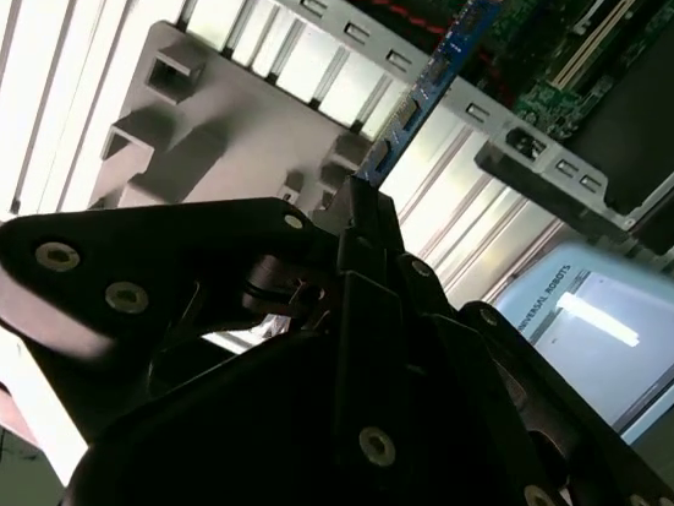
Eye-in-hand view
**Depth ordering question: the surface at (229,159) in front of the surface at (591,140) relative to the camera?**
no

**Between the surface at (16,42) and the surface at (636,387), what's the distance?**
65.9 cm

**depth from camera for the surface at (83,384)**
7.1 cm

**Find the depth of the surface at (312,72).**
38.3 cm

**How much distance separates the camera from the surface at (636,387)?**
50.3 cm

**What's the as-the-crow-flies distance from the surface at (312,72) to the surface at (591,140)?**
21.4 cm

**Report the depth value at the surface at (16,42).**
38.1 cm

